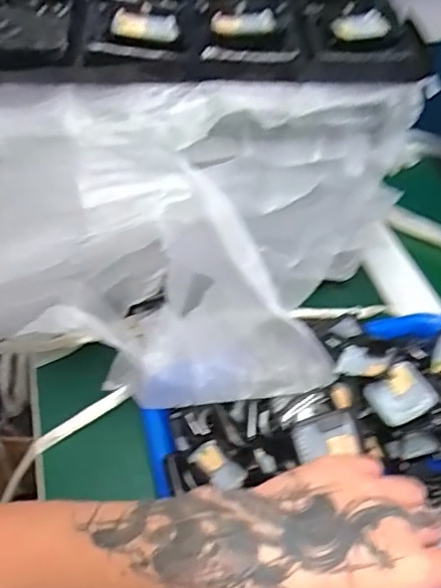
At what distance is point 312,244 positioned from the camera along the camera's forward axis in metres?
0.45

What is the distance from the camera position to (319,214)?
42.1 cm

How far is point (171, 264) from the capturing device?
1.407 feet

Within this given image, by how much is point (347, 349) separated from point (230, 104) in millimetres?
181

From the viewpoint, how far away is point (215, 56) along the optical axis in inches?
13.69

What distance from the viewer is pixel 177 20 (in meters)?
0.37

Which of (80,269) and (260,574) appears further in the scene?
(80,269)

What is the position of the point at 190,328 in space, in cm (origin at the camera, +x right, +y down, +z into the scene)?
(-2.2, 2.7, 41.6)

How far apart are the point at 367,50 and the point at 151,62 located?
4.85 inches

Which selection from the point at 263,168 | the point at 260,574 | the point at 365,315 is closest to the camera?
the point at 260,574

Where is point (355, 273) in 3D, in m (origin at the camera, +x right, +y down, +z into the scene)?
(0.114, -0.014, 0.491)

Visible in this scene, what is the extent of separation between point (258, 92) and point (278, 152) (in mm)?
48

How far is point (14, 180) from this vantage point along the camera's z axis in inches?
14.35

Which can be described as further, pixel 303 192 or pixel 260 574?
pixel 303 192

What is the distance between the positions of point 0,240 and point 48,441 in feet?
0.47

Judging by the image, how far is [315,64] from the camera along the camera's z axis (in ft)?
1.16

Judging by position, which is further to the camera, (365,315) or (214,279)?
(365,315)

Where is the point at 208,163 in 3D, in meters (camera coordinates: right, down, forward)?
(-0.007, -0.079, 0.377)

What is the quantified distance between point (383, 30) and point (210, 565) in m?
0.31

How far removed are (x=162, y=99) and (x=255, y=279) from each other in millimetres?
116

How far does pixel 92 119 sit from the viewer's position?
0.34 meters

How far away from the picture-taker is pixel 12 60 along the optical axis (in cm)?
33.6

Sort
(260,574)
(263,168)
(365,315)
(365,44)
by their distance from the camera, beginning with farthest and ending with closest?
(365,315)
(263,168)
(365,44)
(260,574)
